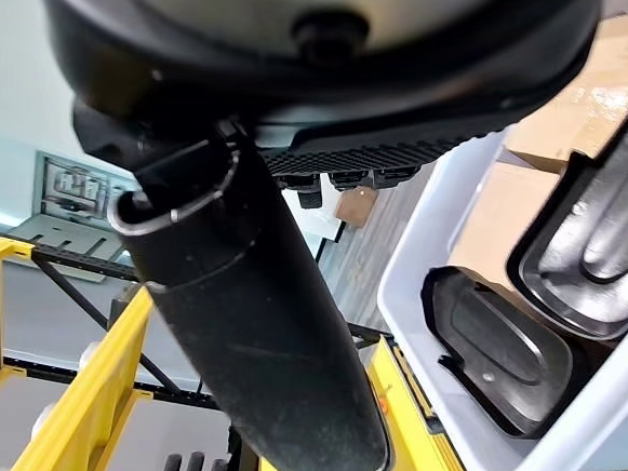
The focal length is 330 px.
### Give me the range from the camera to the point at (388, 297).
Around 64 cm.

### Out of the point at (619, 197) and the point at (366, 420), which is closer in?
The point at (366, 420).

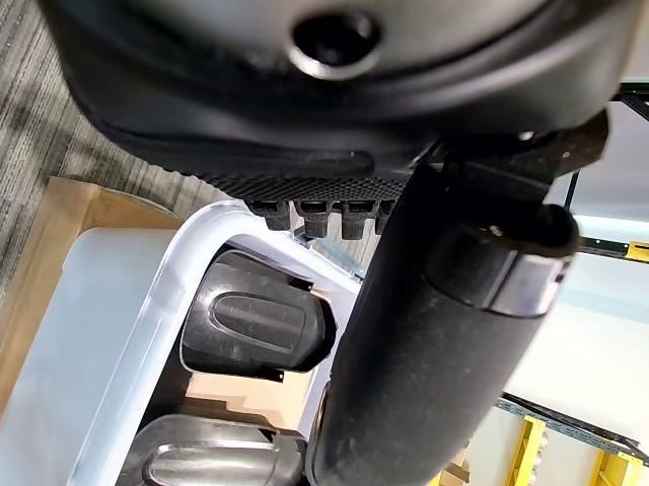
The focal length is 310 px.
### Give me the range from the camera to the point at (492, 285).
Around 6 cm.

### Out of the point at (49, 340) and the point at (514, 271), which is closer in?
The point at (514, 271).

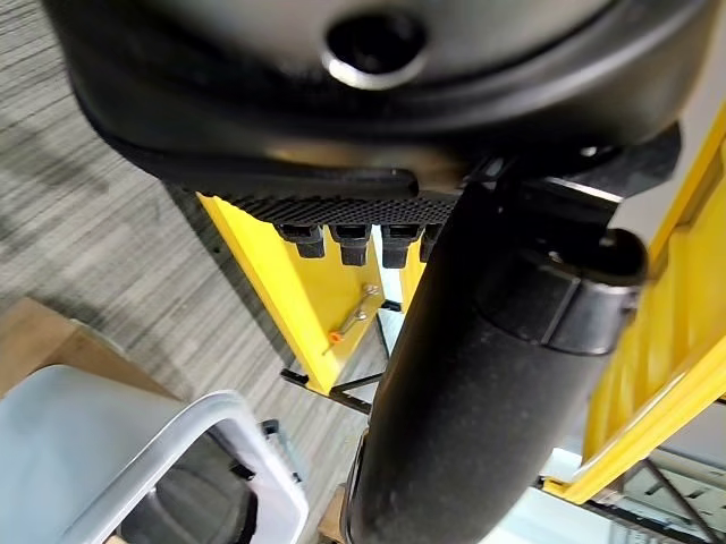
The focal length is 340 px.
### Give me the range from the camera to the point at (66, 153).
Around 56 cm.

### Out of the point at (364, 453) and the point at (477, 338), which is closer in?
The point at (477, 338).

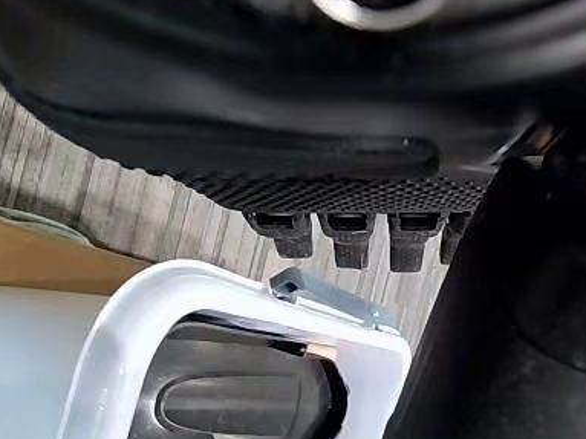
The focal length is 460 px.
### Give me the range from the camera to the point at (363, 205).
Around 10 cm.

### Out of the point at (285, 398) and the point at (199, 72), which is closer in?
The point at (199, 72).

